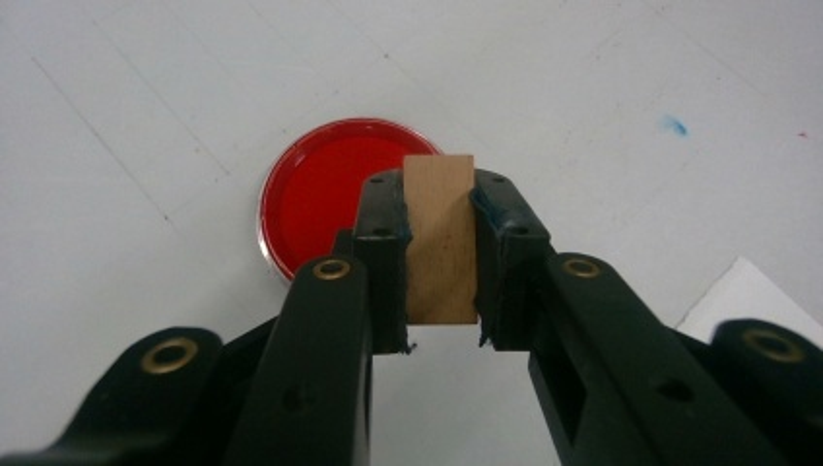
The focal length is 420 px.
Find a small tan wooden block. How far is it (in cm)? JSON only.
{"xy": [437, 177], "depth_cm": 10.0}
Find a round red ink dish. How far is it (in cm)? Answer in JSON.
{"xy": [356, 148], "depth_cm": 16.9}
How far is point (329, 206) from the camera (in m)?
0.162
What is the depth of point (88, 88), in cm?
18.5
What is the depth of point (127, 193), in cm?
17.3
